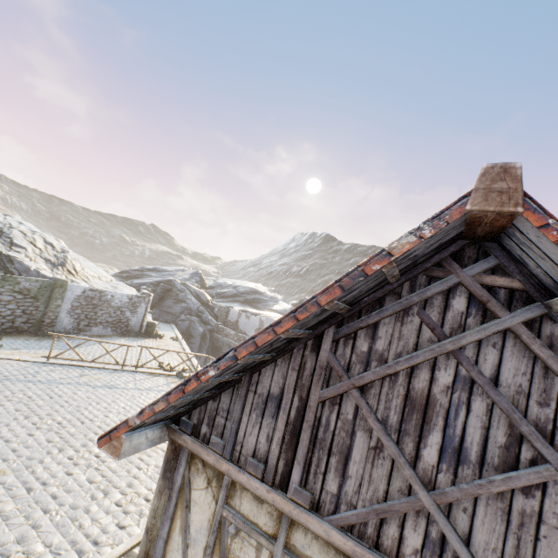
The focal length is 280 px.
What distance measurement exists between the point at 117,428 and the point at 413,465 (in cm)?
285

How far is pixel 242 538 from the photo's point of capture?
3023 mm

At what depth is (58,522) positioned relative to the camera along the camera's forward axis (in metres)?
5.13

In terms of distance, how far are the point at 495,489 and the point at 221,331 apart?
29.2m

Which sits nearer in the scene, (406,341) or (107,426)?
(406,341)

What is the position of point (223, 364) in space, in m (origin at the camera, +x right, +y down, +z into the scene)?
(-0.49, 0.75, 2.46)

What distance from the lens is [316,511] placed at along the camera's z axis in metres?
2.51

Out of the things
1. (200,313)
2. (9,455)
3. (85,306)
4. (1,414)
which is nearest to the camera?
(9,455)

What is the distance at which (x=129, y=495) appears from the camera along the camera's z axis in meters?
6.13

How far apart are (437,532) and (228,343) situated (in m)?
27.3

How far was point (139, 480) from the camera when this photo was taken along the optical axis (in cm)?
662

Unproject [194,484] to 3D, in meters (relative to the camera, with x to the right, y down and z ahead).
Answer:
(-1.03, 2.51, 3.42)

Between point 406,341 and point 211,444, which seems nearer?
point 406,341

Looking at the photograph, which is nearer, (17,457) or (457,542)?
(457,542)

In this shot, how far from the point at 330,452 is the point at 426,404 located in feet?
3.17

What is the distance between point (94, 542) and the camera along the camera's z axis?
493 centimetres

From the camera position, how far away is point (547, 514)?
6.13 ft

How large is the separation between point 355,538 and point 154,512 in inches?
106

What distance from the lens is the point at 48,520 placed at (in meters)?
5.13

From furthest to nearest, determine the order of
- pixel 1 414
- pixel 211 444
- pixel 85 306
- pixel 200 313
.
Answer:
pixel 200 313, pixel 85 306, pixel 1 414, pixel 211 444

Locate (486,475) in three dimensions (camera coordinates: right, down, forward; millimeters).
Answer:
(1516, 1440, 2043)

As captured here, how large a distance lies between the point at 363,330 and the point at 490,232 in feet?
4.14

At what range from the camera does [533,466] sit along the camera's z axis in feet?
6.38
